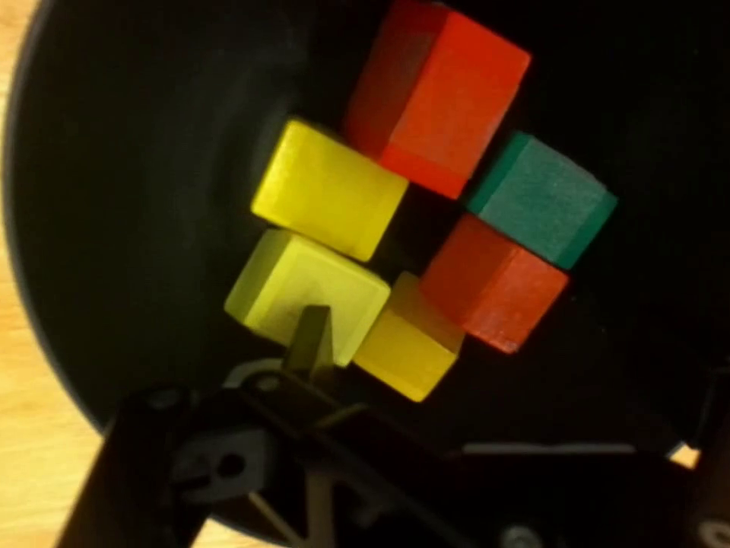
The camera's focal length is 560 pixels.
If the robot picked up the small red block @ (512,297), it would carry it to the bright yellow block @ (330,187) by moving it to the left in the frame.
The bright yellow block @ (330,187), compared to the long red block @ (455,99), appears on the left side in the image.
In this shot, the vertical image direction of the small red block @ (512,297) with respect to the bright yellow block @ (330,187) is down.
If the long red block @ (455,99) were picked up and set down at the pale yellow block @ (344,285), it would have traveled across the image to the left.
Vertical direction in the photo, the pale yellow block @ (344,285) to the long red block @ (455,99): up.
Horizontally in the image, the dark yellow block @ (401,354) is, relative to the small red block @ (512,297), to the left.
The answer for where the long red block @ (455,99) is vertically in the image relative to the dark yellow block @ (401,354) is up.
